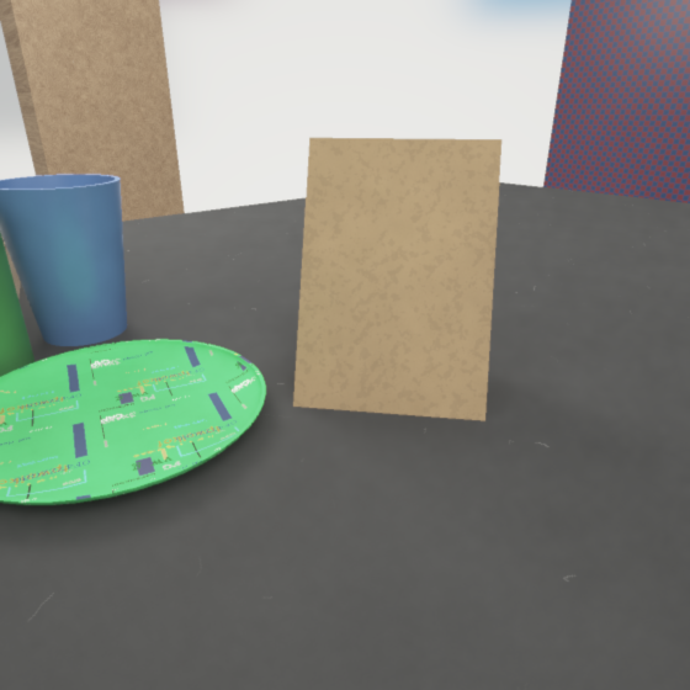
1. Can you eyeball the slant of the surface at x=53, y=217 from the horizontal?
84°
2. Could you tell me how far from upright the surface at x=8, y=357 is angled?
0°
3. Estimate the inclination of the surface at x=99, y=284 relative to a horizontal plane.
83°
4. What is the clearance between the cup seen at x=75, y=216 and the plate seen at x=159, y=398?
0.031 meters
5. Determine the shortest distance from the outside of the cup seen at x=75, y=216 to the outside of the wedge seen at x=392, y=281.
0.135 meters
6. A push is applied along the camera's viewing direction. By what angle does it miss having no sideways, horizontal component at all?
66°
